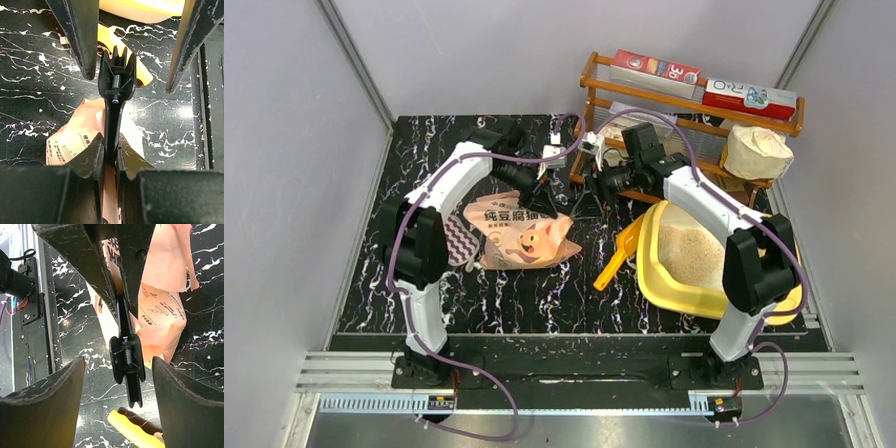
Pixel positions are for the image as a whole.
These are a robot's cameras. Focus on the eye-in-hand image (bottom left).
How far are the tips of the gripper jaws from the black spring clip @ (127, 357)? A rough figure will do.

Approx. 1 centimetre.

